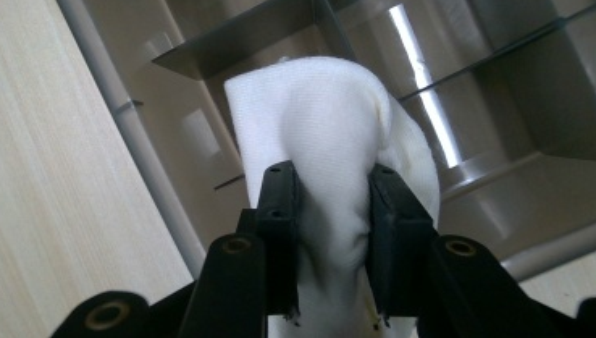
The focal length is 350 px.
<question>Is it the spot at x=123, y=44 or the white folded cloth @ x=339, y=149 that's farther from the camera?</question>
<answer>the spot at x=123, y=44</answer>
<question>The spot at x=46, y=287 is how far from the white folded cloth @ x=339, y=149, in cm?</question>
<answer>approx. 21.5 cm</answer>
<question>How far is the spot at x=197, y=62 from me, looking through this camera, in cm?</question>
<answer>approx. 16.5 cm</answer>
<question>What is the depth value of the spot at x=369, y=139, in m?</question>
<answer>approx. 0.089 m</answer>
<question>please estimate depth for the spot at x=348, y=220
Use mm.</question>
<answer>approx. 85 mm</answer>
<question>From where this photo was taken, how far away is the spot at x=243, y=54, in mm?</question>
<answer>approx. 181 mm</answer>
